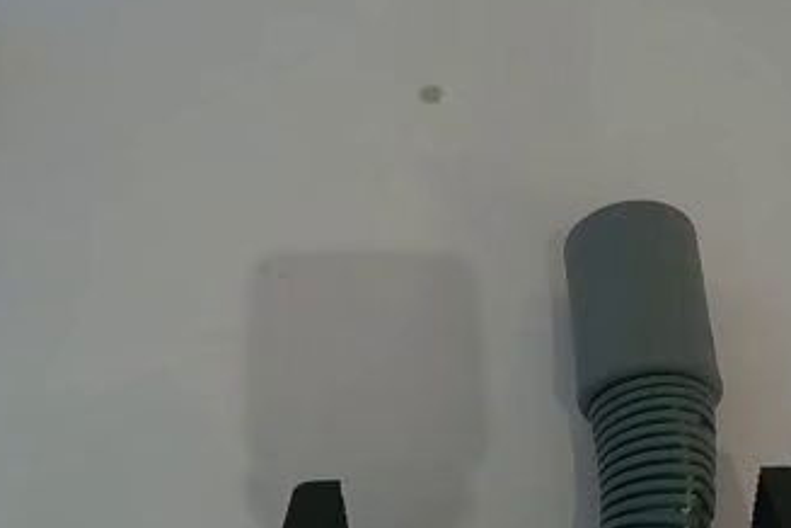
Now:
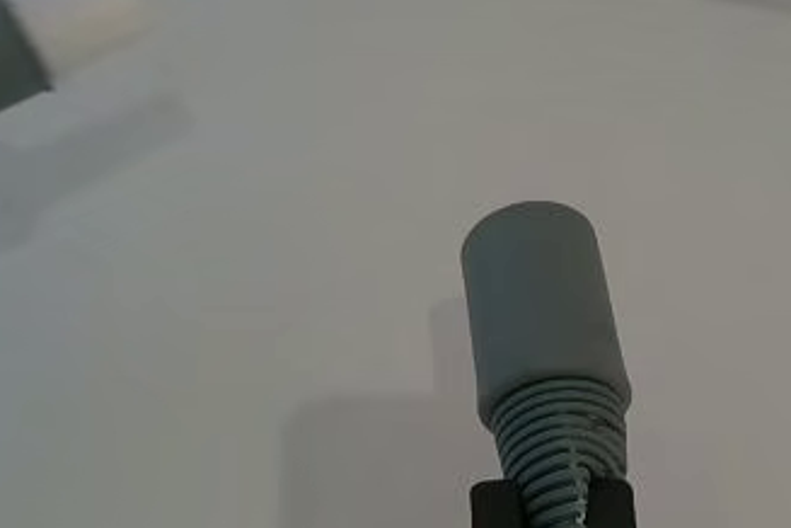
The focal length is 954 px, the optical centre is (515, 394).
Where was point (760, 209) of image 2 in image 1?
out of view
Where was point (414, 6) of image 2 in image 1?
out of view
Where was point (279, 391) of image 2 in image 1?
[181, 269]
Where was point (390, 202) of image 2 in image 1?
[295, 22]
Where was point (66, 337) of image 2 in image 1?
out of view
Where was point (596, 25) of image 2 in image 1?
out of view
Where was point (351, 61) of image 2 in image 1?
out of view
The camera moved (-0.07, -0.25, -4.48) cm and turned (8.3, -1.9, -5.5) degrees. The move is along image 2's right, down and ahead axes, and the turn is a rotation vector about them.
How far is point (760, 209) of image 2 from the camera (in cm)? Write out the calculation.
In image 1: out of view, so can't triangulate
Depth by eye ≈ 29.3 cm
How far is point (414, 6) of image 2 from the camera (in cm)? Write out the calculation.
In image 1: out of view, so can't triangulate
Depth by eye ≈ 35.2 cm
